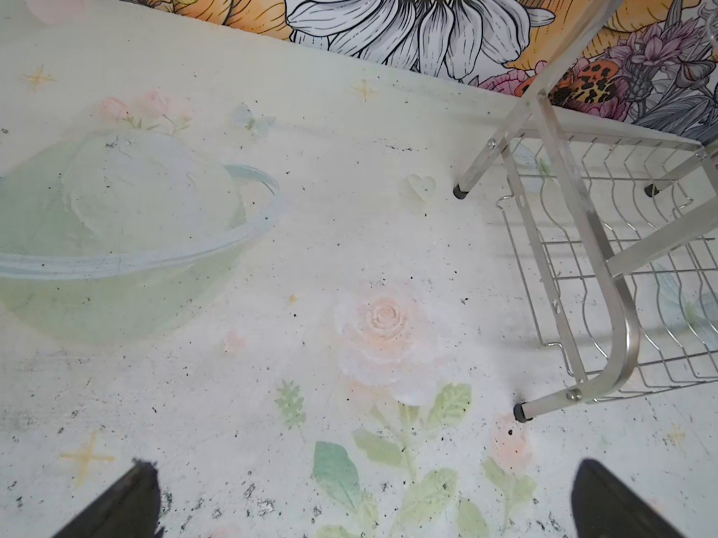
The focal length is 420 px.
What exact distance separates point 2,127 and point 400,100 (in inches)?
15.63

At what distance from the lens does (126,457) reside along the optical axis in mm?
301

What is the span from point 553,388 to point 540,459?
6.5cm

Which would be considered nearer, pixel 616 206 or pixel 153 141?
pixel 153 141

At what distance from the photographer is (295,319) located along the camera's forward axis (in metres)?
0.372

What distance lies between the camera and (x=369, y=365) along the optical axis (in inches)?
14.76

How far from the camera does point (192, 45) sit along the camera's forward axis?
458mm

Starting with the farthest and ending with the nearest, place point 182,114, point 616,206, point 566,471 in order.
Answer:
1. point 616,206
2. point 182,114
3. point 566,471

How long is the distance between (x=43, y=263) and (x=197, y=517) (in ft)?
0.697

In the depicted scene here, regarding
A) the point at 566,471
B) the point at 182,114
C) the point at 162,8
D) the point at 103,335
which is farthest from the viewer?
the point at 162,8

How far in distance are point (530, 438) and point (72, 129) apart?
493mm

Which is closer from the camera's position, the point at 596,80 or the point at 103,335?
the point at 103,335

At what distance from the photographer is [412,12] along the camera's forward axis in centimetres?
48.1

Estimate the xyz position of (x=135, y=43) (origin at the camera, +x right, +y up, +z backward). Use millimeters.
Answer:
(-234, 222, -439)

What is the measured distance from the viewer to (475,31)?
50.6 cm

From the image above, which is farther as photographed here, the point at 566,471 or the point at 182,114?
the point at 182,114

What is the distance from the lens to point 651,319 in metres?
0.487

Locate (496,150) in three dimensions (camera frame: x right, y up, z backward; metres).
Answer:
(0.137, 0.111, -0.409)

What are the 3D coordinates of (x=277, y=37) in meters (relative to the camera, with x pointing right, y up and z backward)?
(-0.099, 0.264, -0.503)

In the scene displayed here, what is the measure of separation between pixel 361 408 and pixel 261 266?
145 mm

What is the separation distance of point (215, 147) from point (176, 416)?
0.776 feet

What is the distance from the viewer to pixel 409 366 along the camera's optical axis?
1.260 feet

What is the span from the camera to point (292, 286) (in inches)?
15.06
